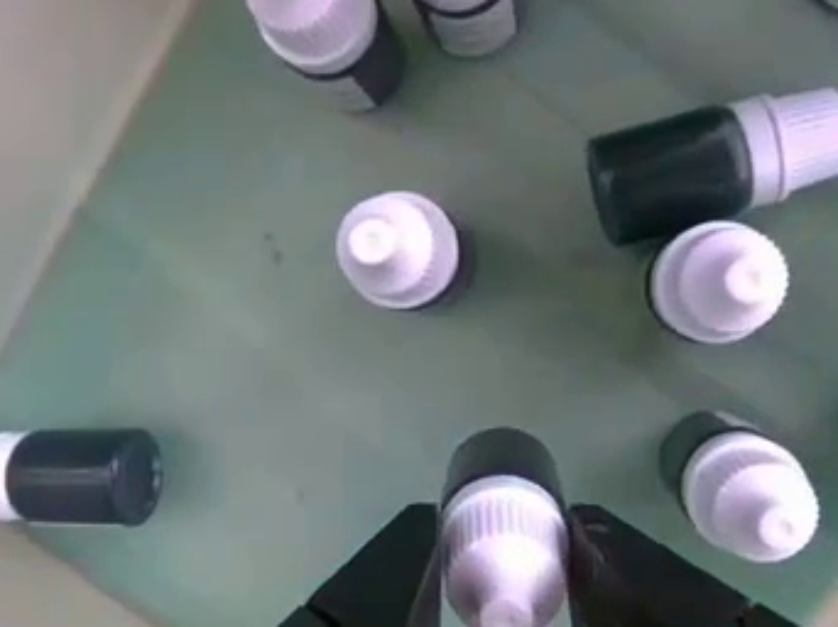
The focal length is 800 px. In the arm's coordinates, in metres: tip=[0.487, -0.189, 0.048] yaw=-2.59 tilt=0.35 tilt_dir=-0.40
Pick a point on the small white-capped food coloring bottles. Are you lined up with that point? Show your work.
Small white-capped food coloring bottles: pixel (501, 544)
Spot straight below the gripper: (512, 533)
Offset right in the image ≈ 0.001 m
Offset up in the image ≈ 0.001 m
Image right, in the arm's axes = (cos(yaw), sin(yaw)) = (cos(-2.59), sin(-2.59)) = (-0.852, -0.524)
Image up, in the arm's axes = (-sin(yaw), cos(yaw)) = (0.524, -0.852)
Move = offset right × image right + offset up × image up = 0.001 × (-0.852, -0.524) + 0.001 × (0.524, -0.852) = (0.000, -0.001) m
New position = tip + move = (0.487, -0.189) + (0.000, -0.001) = (0.487, -0.190) m
Distance to move = √(0.000² + (-0.001)²) = 0.001 m
Lined up (within 0.02 m)? 0.001 < 0.02, so yes
